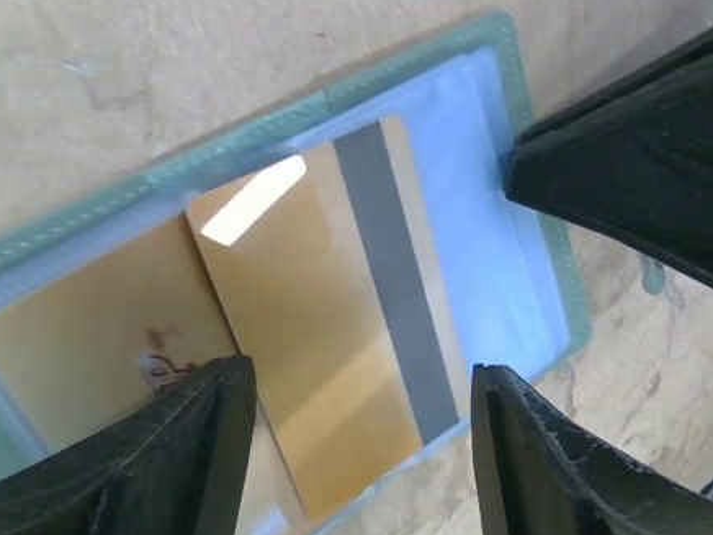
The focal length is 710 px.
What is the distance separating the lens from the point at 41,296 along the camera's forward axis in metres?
0.142

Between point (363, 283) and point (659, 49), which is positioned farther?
point (659, 49)

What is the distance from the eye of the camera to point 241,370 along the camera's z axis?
145mm

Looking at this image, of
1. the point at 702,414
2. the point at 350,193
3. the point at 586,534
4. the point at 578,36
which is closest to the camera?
the point at 586,534

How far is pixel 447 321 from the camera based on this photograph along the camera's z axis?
193 mm

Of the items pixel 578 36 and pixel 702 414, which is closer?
pixel 578 36

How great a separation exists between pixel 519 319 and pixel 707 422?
0.132 metres

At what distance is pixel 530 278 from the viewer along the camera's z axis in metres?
0.200

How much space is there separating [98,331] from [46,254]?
0.76 inches

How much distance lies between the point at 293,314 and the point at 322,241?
19 millimetres

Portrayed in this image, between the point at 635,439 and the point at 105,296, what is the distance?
7.80 inches

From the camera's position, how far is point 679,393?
265 millimetres

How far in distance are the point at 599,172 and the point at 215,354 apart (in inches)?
3.88

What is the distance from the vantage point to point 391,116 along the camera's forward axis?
0.171 metres

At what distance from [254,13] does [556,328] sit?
0.404 feet

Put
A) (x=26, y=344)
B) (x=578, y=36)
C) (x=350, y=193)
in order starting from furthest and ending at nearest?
1. (x=578, y=36)
2. (x=350, y=193)
3. (x=26, y=344)

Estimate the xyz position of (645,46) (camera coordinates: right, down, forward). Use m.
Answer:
(0.089, -0.068, 0.211)

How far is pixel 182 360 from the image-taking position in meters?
0.160

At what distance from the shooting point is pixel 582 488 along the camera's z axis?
80 mm

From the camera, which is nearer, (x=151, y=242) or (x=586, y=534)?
(x=586, y=534)

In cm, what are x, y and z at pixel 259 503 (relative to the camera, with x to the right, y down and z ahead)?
(-2.3, 5.7, 17.2)

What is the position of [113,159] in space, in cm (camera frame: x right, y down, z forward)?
(-4.8, -2.2, 14.3)

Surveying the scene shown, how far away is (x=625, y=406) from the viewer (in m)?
0.249
